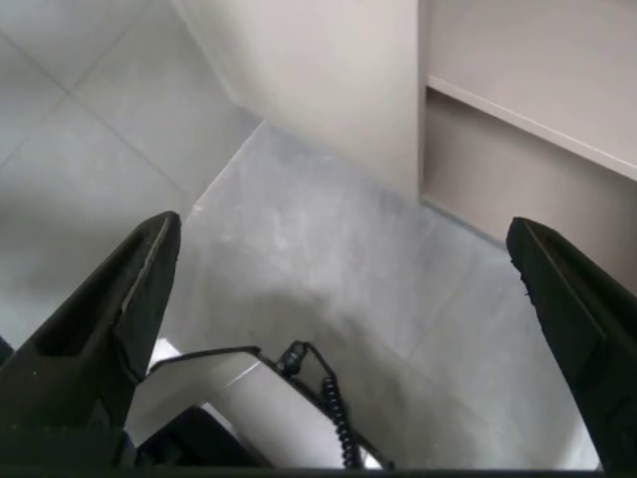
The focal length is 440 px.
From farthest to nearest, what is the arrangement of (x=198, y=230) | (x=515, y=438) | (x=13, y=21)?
1. (x=198, y=230)
2. (x=515, y=438)
3. (x=13, y=21)

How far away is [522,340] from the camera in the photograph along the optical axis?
830 mm

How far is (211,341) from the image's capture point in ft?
3.323

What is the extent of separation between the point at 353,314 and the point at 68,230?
0.577 meters

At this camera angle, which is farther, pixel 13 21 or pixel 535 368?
pixel 535 368

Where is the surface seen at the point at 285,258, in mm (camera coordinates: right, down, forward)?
(-75, 45, 1008)

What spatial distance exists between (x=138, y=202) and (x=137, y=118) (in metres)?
0.173

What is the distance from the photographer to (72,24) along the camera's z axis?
1.920ft

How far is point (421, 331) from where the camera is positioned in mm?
885

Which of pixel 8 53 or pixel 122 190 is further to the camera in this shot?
pixel 122 190

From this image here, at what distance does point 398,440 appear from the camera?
84.1 cm

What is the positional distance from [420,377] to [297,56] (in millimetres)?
642

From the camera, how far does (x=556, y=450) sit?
0.765 m

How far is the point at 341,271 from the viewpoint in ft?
3.165

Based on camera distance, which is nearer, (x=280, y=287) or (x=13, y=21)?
(x=13, y=21)

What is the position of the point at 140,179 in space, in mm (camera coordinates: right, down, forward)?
(-339, -112, 819)

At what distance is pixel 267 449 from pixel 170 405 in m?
0.164

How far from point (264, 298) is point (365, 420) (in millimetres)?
341

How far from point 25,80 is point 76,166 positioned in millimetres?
161

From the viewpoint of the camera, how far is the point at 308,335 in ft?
3.091

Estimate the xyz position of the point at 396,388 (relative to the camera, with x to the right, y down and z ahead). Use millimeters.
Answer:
(155, 298, 866)

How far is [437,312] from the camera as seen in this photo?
886 mm

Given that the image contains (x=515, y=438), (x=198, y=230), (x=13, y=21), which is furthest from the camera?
(x=198, y=230)
